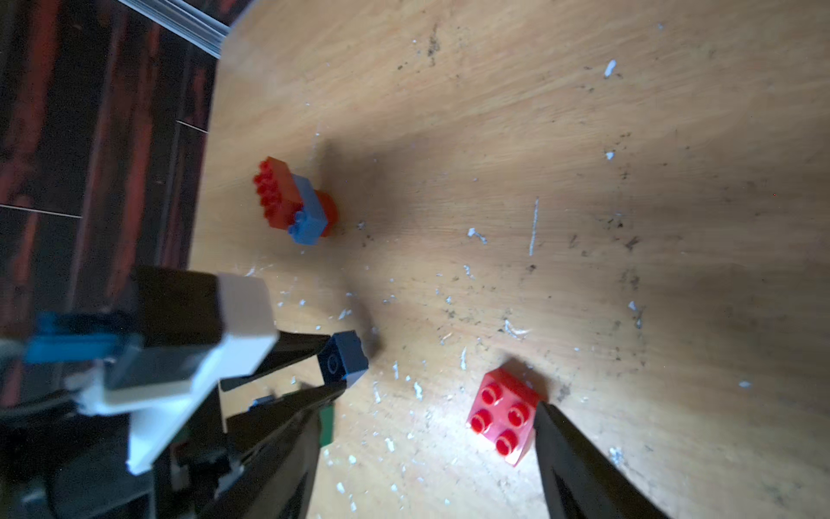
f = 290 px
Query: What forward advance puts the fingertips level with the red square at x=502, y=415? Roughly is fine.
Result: around 4 centimeters
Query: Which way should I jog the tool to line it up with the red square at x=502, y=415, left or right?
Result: right
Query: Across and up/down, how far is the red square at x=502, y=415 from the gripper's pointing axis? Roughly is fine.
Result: 4 centimeters to the right, 5 centimeters down
